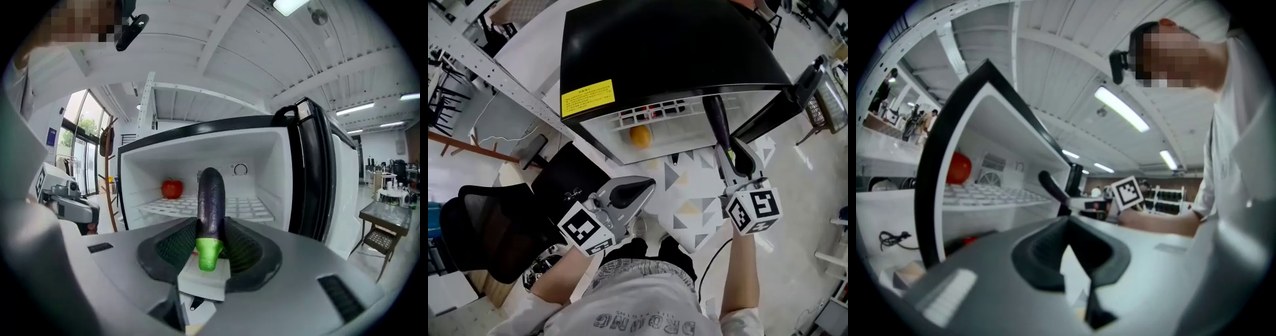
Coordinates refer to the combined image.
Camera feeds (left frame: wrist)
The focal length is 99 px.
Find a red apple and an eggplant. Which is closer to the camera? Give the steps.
Red apple: pixel (171, 188), depth: about 33.8 cm
Eggplant: pixel (210, 201), depth: about 11.5 cm
Comparison: 11.5 < 33.8
Closer to the camera: eggplant
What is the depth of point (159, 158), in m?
0.300
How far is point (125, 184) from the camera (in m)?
0.223
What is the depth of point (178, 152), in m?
0.242
